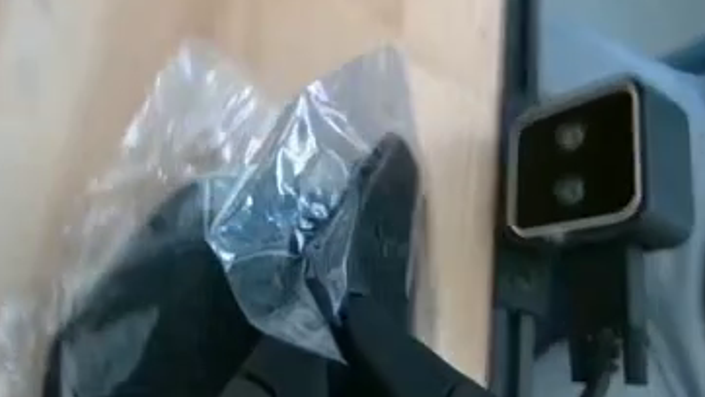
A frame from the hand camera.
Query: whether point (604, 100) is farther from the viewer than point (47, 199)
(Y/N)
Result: Y
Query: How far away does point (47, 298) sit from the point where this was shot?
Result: 0.137 m
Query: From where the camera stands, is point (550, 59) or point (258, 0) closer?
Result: point (258, 0)
